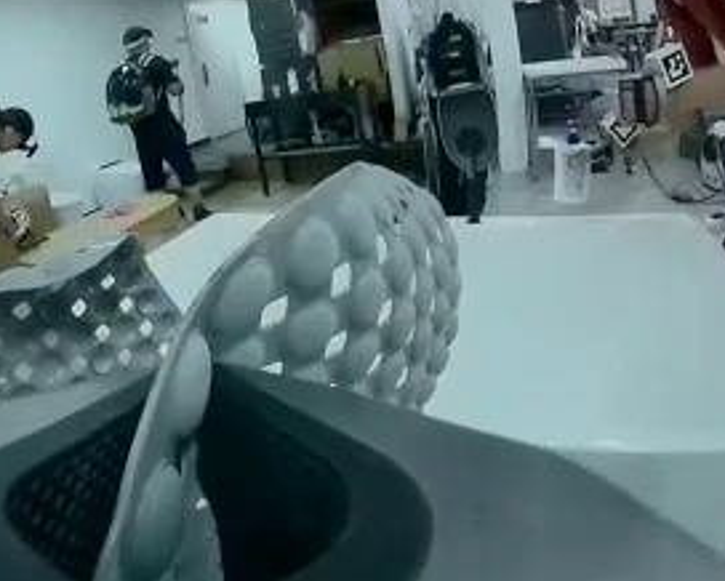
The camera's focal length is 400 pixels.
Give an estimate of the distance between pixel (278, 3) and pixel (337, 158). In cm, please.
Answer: 152.7 cm
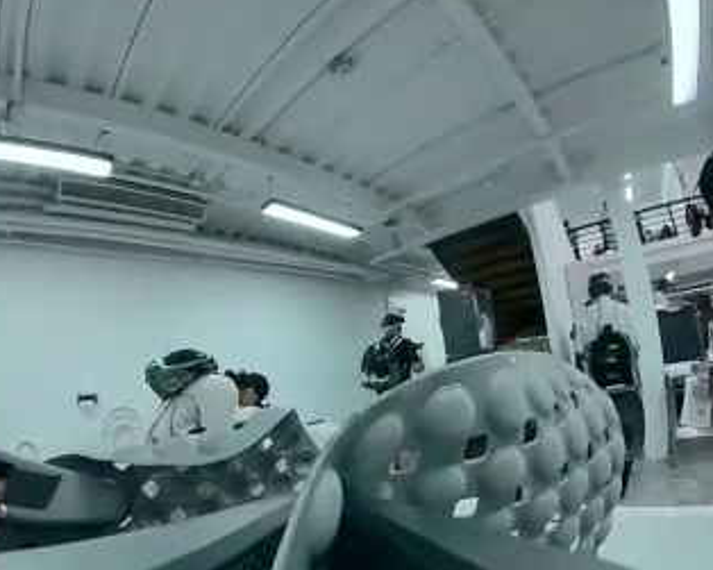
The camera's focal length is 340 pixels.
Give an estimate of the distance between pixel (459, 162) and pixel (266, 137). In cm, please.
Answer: 164.4 cm
